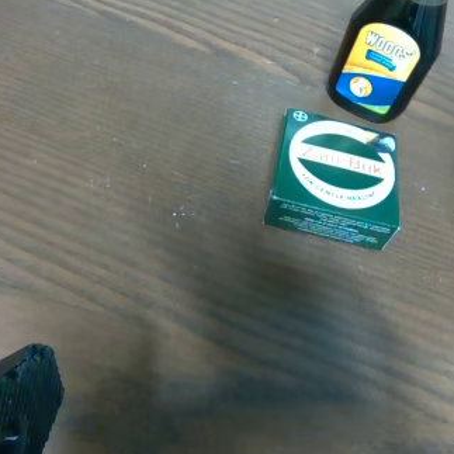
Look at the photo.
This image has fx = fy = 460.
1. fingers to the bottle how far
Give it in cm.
Roughly 20.8 cm.
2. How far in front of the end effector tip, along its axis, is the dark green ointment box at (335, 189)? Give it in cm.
Estimated 13.4 cm.
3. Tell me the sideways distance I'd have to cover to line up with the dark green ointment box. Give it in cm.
Just about 3.5 cm to the right.
